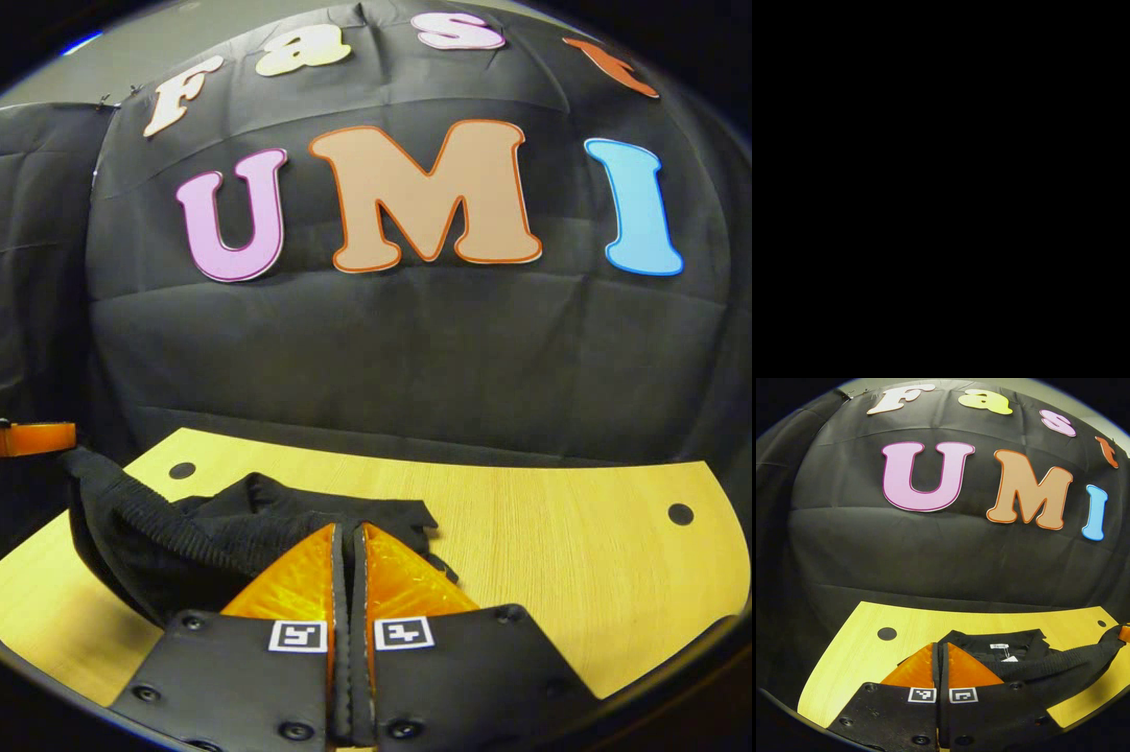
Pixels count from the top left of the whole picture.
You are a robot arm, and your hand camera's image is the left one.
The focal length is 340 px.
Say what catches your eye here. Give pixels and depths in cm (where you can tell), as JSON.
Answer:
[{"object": "tabletop", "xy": [577, 543], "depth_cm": 30.2}, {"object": "black garment", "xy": [263, 522]}]

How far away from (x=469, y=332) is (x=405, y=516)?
0.333 m

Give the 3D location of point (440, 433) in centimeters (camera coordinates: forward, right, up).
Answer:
(61.2, 11.9, -11.6)

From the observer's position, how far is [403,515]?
0.386m

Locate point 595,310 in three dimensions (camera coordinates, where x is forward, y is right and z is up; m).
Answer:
(0.458, 0.347, 0.125)

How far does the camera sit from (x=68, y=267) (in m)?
0.664

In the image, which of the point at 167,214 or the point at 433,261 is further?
the point at 167,214

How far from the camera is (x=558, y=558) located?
0.935 ft

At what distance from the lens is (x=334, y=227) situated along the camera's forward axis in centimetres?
53.7

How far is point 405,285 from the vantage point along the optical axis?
0.542 metres

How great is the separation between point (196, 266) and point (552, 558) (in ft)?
2.718

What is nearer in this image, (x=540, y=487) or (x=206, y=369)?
(x=540, y=487)

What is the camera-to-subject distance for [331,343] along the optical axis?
24.31 inches

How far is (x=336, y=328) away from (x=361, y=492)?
0.319 meters

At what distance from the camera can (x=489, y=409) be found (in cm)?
56.9

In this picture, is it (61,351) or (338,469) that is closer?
(338,469)

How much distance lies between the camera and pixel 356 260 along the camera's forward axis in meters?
0.550

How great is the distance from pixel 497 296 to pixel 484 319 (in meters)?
0.046
